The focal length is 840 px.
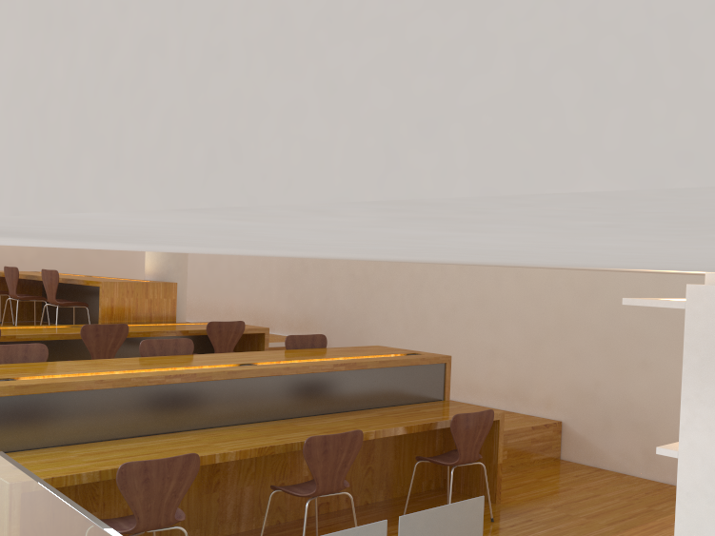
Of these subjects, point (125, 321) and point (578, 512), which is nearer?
point (578, 512)

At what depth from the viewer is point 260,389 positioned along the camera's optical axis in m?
4.86

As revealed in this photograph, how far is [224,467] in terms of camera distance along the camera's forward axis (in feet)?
15.3

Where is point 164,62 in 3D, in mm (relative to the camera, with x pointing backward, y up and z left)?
(-228, 55, 52)

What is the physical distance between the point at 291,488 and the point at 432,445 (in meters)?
1.71

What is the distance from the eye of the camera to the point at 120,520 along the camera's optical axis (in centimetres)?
370

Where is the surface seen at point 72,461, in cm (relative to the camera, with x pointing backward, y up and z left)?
(-378, -87, 128)

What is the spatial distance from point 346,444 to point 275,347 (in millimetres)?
4672

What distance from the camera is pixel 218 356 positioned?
17.6 ft

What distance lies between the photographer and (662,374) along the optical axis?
247 inches

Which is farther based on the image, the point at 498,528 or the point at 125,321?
the point at 125,321

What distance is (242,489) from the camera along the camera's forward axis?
186 inches

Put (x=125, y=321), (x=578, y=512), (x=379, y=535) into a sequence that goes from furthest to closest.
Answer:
(x=125, y=321) > (x=578, y=512) > (x=379, y=535)

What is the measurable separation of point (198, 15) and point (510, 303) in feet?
23.8

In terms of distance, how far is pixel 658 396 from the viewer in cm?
630

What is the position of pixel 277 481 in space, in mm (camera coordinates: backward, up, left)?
(-4901, -1244, 466)

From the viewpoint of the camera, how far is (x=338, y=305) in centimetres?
902

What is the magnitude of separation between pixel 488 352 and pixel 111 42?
740 centimetres

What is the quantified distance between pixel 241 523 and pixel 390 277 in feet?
13.3

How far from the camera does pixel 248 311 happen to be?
1024cm

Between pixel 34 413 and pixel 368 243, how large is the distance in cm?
388

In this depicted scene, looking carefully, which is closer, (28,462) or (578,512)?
(28,462)

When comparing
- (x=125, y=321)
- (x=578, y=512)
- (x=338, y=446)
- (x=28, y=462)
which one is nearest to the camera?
(x=28, y=462)
